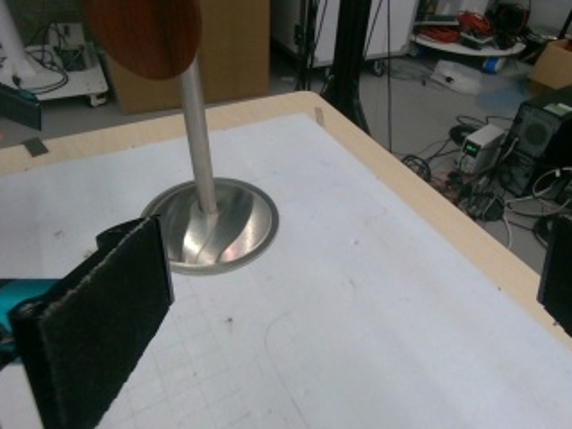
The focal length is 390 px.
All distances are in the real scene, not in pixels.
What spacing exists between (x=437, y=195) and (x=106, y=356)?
0.487m

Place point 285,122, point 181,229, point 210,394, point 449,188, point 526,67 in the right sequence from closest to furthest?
point 210,394, point 181,229, point 285,122, point 449,188, point 526,67

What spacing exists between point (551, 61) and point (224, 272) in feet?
8.117

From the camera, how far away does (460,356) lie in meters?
0.316

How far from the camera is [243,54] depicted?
189.5 cm

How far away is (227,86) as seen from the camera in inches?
77.61

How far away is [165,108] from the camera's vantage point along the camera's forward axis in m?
1.914

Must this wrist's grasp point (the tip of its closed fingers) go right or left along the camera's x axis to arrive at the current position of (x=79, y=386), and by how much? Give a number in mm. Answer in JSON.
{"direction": "left", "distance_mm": 49}

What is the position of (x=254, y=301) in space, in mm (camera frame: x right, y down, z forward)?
(-27, 78, 353)

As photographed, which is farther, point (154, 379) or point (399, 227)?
point (399, 227)

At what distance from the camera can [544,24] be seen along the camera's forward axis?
8.714 ft

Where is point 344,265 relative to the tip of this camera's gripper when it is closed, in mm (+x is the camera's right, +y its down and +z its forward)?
(42, 45, 276)

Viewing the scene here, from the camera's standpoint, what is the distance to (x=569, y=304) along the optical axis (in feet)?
0.249

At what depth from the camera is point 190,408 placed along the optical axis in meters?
0.284

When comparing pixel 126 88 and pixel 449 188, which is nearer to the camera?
pixel 449 188

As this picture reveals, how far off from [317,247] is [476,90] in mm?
2313

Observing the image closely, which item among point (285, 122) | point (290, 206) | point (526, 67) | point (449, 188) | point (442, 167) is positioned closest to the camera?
point (290, 206)

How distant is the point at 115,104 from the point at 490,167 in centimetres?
176.2

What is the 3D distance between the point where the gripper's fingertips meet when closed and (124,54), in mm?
213

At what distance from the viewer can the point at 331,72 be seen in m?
1.414

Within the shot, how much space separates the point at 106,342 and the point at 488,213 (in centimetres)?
153.5

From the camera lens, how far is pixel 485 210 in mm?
1384

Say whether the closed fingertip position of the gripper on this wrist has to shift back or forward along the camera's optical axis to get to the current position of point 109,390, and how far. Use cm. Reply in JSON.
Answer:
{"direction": "back", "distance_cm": 4.1}

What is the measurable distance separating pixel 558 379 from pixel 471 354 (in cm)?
7.1

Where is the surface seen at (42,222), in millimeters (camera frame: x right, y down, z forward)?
(-253, 8, 421)

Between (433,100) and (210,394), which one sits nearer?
(210,394)

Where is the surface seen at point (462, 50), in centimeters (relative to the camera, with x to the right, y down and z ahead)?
(111.9, -103.9, 238.2)
